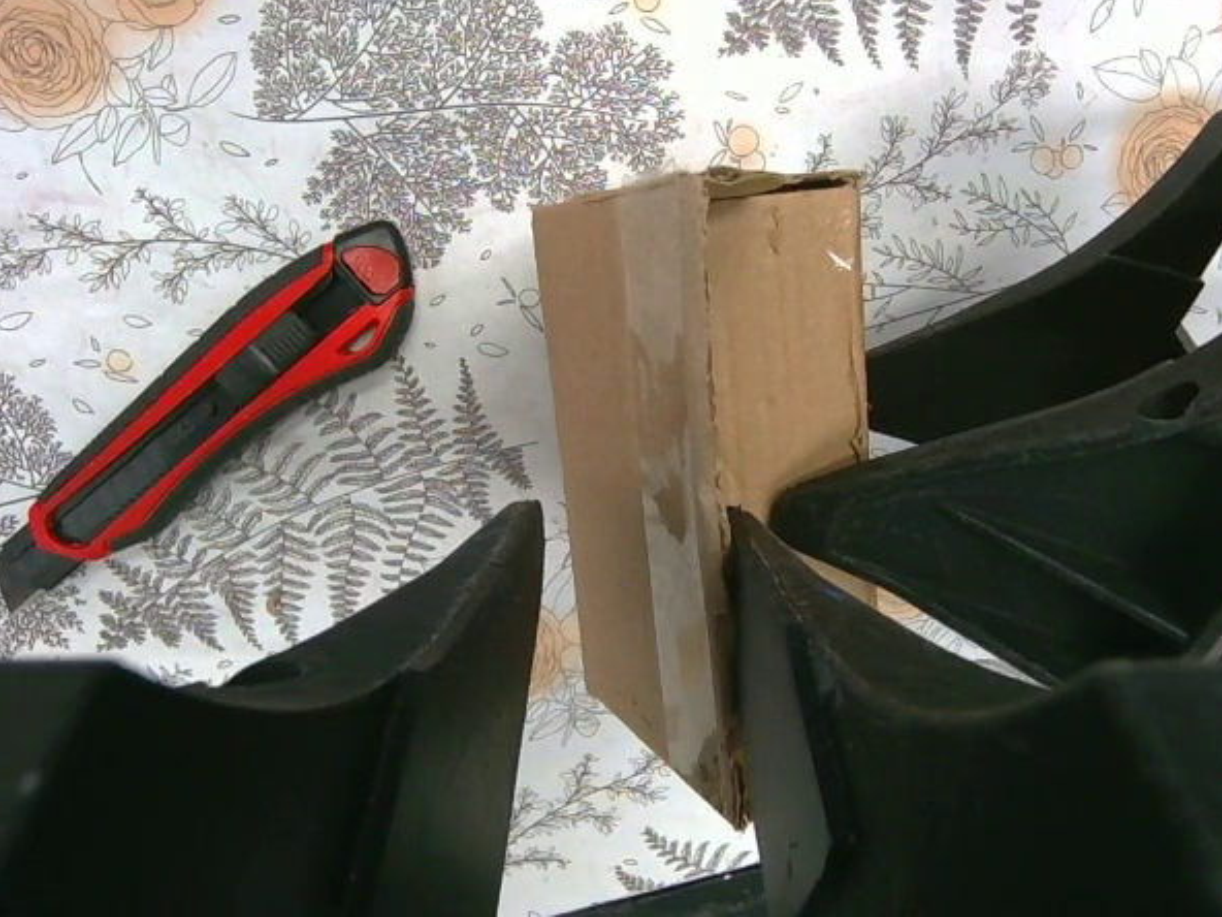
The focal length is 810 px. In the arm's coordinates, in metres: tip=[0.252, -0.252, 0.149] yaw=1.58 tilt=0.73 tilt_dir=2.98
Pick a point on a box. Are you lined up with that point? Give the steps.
Box: at (702, 292)
Spot straight below the gripper: (615, 496)
Error right in the picture: about 0.011 m
Error up in the picture: about 0.043 m
Picture right, in the arm's axes = (cos(yaw), sin(yaw)) = (cos(1.58), sin(1.58)) = (-0.009, 1.000)
Picture up, in the arm's axes = (-sin(yaw), cos(yaw)) = (-1.000, -0.009)
Move = error right * picture right + error up * picture up = 0.011 * (-0.009, 1.000) + 0.043 * (-1.000, -0.009) = (-0.043, 0.011) m
Goal = tip + move = (0.252, -0.252) + (-0.043, 0.011) = (0.209, -0.241) m
Length of the move = sqrt((-0.043)^2 + 0.011^2) = 0.044 m
Lined up (within 0.02 m)? 0.044 >= 0.02, so no
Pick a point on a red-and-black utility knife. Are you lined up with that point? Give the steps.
Red-and-black utility knife: at (327, 319)
Spot straight below the gripper: (615, 496)
Error right in the picture: about -0.078 m
Error up in the picture: about 0.036 m
Picture right, in the arm's axes = (cos(yaw), sin(yaw)) = (cos(1.58), sin(1.58)) = (-0.009, 1.000)
Picture up, in the arm's axes = (-sin(yaw), cos(yaw)) = (-1.000, -0.009)
Move = error right * picture right + error up * picture up = -0.078 * (-0.009, 1.000) + 0.036 * (-1.000, -0.009) = (-0.035, -0.078) m
Goal = tip + move = (0.252, -0.252) + (-0.035, -0.078) = (0.217, -0.330) m
Length of the move = sqrt((-0.035)^2 + (-0.078)^2) = 0.085 m
Lined up (within 0.02 m)? 0.085 >= 0.02, so no
